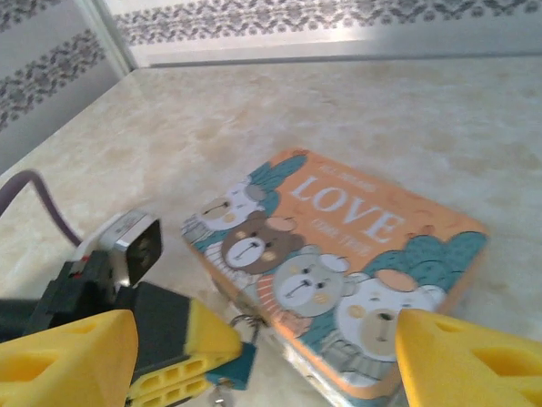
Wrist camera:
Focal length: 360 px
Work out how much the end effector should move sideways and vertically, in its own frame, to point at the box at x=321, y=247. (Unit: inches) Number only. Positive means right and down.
1.5, 2.4
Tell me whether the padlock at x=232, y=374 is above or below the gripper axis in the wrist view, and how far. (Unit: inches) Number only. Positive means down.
4.3
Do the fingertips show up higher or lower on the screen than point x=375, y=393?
higher
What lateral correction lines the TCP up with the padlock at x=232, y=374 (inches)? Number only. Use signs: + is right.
-0.7
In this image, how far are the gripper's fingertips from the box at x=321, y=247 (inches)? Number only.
5.7
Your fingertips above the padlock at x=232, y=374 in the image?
yes
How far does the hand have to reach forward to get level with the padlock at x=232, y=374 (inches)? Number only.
2.7
